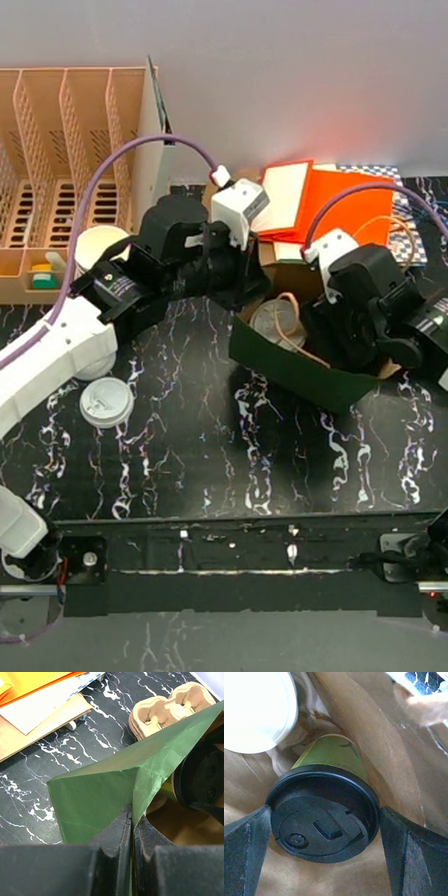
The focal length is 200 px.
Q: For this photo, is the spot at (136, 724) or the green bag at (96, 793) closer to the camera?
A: The green bag at (96, 793)
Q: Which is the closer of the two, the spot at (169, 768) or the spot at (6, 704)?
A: The spot at (169, 768)
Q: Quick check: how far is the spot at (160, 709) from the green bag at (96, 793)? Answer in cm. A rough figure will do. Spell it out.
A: Thirty-five centimetres
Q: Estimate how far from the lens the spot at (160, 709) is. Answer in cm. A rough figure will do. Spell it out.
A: Forty-three centimetres
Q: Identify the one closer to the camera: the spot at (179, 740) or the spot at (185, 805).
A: The spot at (179, 740)
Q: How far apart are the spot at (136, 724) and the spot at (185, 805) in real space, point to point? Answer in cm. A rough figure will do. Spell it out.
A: Twenty-two centimetres
